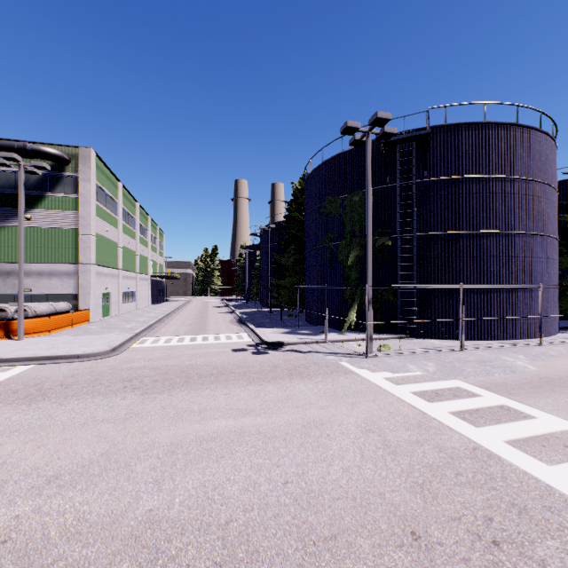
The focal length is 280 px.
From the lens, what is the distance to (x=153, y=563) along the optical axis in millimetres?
3264

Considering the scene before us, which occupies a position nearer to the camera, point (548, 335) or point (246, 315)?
point (548, 335)

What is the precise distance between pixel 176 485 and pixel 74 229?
2670 centimetres

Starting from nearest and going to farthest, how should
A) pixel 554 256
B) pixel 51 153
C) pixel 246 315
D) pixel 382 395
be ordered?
pixel 382 395, pixel 554 256, pixel 51 153, pixel 246 315

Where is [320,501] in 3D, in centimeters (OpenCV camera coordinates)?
(54, 321, 418)

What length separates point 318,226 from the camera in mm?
21672

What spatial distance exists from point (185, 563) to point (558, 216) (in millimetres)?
34472

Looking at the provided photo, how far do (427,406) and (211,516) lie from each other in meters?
5.93

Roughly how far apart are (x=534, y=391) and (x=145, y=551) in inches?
412

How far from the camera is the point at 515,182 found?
1606 centimetres

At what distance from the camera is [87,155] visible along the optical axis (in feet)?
80.1

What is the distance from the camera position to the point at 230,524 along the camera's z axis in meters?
3.78

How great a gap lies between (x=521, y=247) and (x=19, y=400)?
2309 cm

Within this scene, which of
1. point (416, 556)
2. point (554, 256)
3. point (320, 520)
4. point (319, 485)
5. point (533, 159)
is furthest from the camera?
point (554, 256)

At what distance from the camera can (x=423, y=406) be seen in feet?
24.5

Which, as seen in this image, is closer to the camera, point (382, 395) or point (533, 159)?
point (382, 395)

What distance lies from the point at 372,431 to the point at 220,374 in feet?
19.2

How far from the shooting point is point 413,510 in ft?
13.1

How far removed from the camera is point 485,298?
623 inches

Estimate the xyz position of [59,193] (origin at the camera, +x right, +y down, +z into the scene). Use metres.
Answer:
(-18.97, -7.63, 24.05)

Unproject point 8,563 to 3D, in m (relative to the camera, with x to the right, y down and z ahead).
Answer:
(-3.17, 3.22, 3.27)

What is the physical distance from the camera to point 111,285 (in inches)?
1177

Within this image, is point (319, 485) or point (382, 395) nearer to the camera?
point (319, 485)
